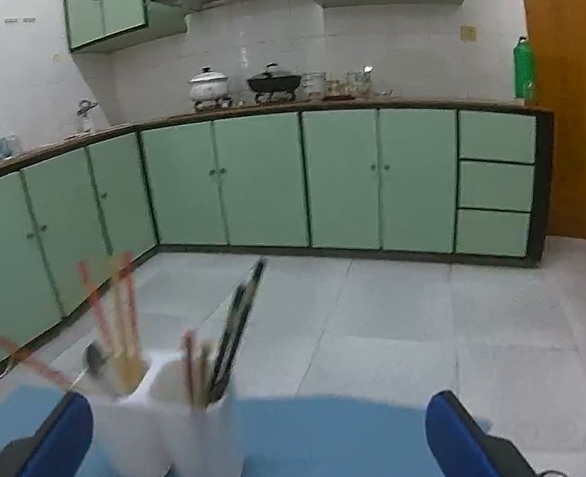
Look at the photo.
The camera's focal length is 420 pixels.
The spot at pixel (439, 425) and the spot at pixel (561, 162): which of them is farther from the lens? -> the spot at pixel (561, 162)
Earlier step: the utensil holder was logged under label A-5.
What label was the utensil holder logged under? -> The utensil holder was logged under label A-5.
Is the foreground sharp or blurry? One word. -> Blurry
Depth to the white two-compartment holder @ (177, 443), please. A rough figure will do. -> about 0.3 metres
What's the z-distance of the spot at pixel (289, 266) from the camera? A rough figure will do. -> about 2.1 metres
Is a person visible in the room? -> No, there is no person in view.
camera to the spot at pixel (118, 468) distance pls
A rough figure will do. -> about 0.4 metres
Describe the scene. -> A kitchen with pale green cabinets runs along the tiled back and left walls, with two pots and other items on the counter. In the foreground, a white holder full of chopsticks and other utensils stands on a blue surface, with dark gripper fingers at the lower edges.
